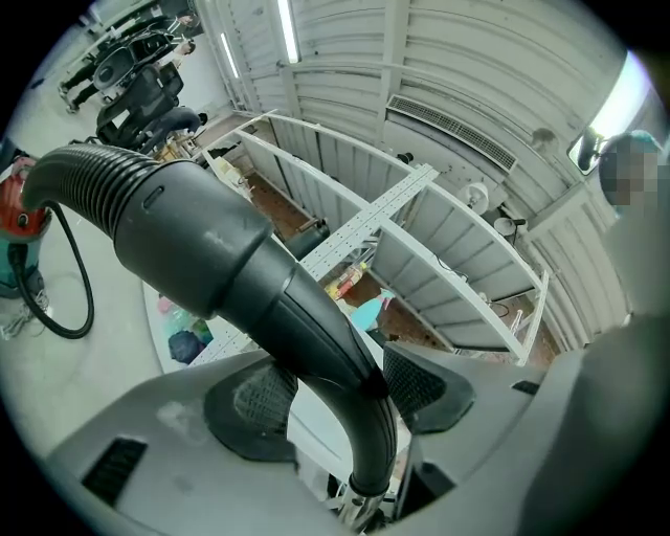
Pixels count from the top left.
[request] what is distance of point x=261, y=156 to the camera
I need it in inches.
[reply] The depth is 49 in.
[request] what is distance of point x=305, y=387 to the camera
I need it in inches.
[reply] The depth is 18 in.
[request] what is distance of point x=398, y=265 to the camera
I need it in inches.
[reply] The depth is 34 in.
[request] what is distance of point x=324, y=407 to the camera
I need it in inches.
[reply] The depth is 17 in.
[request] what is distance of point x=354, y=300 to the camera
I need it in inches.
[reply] The depth is 47 in.
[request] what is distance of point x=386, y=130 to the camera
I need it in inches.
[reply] The depth is 51 in.
